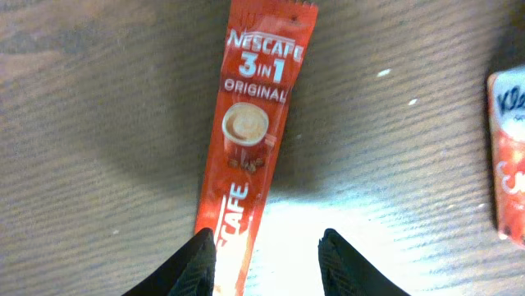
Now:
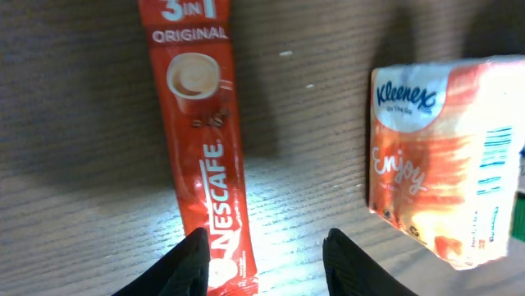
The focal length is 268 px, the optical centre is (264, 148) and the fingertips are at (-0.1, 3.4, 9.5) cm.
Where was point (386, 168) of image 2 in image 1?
[520, 186]
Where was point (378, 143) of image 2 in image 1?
[505, 157]
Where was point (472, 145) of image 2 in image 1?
out of view
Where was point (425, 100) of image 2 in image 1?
out of view
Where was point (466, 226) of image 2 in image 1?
out of view
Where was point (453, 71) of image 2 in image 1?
out of view
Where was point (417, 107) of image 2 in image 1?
out of view
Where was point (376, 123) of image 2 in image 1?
[501, 135]
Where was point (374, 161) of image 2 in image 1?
[501, 178]
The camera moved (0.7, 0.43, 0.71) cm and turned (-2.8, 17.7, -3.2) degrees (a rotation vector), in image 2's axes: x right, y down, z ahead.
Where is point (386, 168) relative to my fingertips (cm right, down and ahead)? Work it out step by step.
In image 1: (520, 186)
Lens distortion: small
Without the rotation = (520, 186) rotated by (2.8, -17.7, 3.2) degrees = (392, 176)
Shift in y = 176 − 168 = 8 px, too small to triangulate
Depth by eye ≈ 11.8 cm
Right of the camera = (x − centre x) × depth ÷ focal length = (386 − 264) × 11.8 ÷ 268 = 5.4 cm
Down from the camera = (y − centre y) × depth ÷ focal length = (168 − 148) × 11.8 ÷ 268 = 0.9 cm
Offset = (right, down, depth) − fingertips = (5.4, 0.9, 11.8) − (-0.1, 3.4, 9.5) = (5.5, -2.5, 2.3) cm
Would closing now pinch that exact spot? no
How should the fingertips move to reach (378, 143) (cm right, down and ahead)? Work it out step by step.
In image 1: (505, 157)
Lens distortion: small
Without the rotation = (505, 157) rotated by (2.8, -17.7, 3.2) degrees = (384, 152)
Shift in y = 152 − 143 = 9 px, too small to triangulate
Depth by eye ≈ 12.1 cm
Right of the camera = (x − centre x) × depth ÷ focal length = (378 − 264) × 12.1 ÷ 268 = 5.1 cm
Down from the camera = (y − centre y) × depth ÷ focal length = (143 − 148) × 12.1 ÷ 268 = -0.2 cm
Offset = (right, down, depth) − fingertips = (5.1, -0.2, 12.1) − (-0.1, 3.4, 9.5) = (5.2, -3.6, 2.6) cm
Would closing now pinch that exact spot? no
